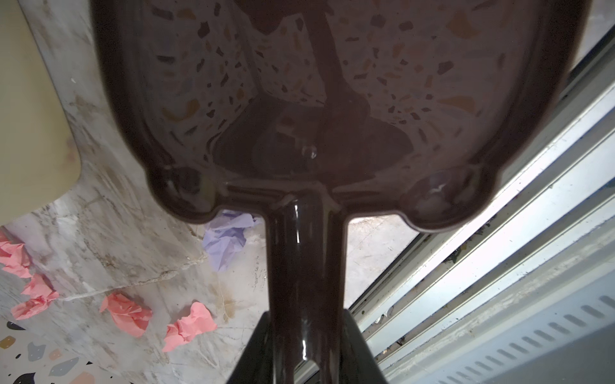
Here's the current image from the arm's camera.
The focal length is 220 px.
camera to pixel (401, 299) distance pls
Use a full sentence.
The distance between the lens and pixel (401, 299) is 18.5 cm.
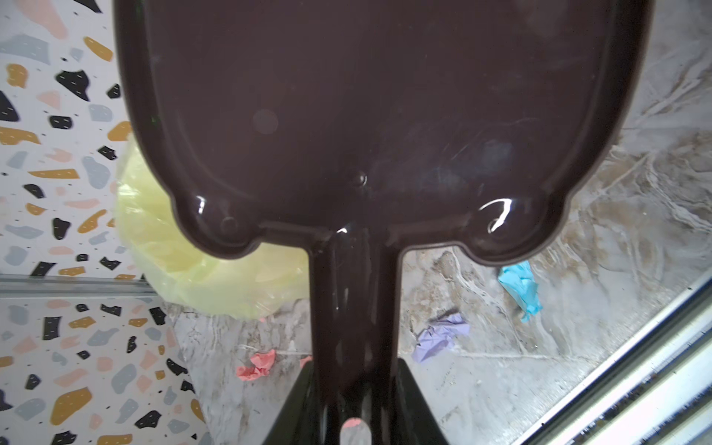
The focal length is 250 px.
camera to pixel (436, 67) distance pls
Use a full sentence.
The distance between the lens and pixel (436, 67) is 7.4 cm.
